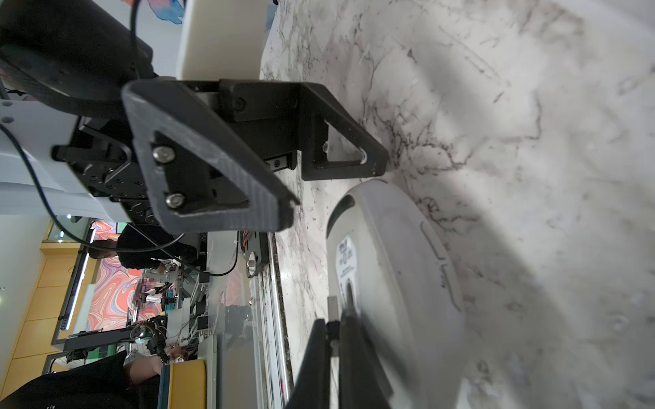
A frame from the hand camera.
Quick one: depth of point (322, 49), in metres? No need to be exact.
I'd say 0.23 metres.
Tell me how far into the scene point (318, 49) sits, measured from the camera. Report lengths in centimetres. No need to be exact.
Maybe 23 centimetres.
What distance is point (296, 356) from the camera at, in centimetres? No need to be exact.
Estimated at 22 centimetres.
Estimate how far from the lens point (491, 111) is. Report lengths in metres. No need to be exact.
That's 0.10 metres.
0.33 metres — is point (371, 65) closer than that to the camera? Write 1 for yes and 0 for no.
1
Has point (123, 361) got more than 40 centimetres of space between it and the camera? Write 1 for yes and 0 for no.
1
